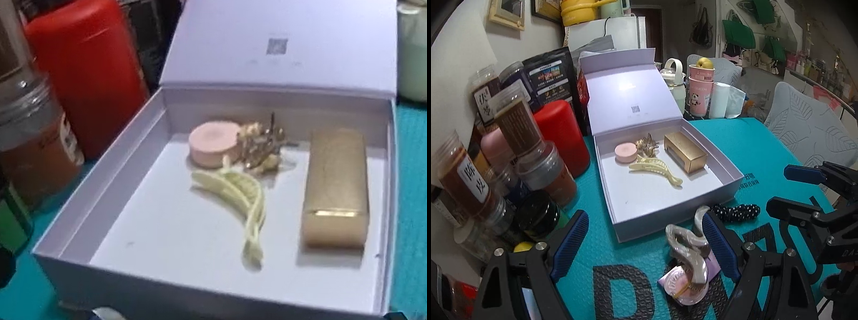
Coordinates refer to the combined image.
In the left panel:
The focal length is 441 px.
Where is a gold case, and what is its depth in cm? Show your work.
Location: (336, 197)
Opposite edges: (305, 186), (367, 192)
Apparent span = sqrt((367 - 305)^2 + (192 - 186)^2) = 62 px
Physical span: about 4.3 cm
Distance = focal length * physical span / apparent span = 441 * 4.3 / 62 = 30.6 cm
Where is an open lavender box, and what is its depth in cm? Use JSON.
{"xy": [106, 225], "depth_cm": 34.5}
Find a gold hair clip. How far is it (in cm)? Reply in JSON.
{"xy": [260, 144], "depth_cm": 36.3}
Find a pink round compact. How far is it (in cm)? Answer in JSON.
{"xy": [215, 143], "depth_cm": 38.7}
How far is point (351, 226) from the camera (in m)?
0.288
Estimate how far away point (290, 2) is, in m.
0.405
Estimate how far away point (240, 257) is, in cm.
31.4
